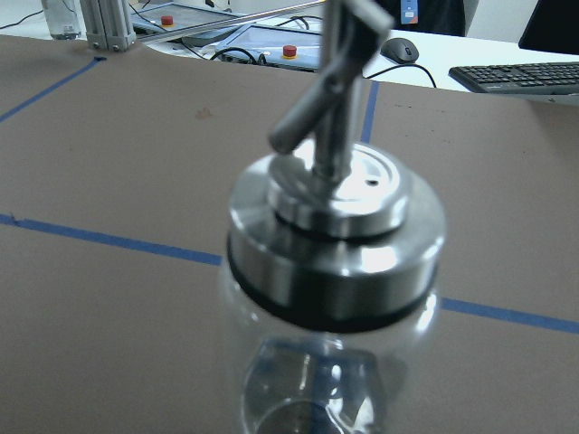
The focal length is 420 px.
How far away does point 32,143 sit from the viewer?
0.426 metres

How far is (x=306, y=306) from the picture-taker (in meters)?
0.087

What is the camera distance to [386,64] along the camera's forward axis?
96.6cm

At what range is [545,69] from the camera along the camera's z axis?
938 millimetres

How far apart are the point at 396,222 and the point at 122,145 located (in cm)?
40.2

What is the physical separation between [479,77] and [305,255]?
94.1cm

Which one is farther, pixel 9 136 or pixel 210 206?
pixel 9 136

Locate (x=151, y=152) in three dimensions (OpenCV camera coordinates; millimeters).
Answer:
(-141, -64, 424)

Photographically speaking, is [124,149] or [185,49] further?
[185,49]

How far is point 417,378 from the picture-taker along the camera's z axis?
245 mm

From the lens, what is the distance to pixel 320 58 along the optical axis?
0.272 ft

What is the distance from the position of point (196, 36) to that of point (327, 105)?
0.992 metres

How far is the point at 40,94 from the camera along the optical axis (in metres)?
0.515

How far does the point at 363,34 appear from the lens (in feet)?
0.243

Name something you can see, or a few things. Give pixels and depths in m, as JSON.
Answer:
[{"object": "black keyboard", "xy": [517, 77], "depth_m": 0.890}, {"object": "thin angled spout", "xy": [316, 105], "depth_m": 0.083}]

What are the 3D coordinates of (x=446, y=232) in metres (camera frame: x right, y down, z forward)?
(0.130, 0.014, 0.349)

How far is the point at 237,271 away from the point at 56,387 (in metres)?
0.194

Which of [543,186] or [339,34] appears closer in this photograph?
[339,34]
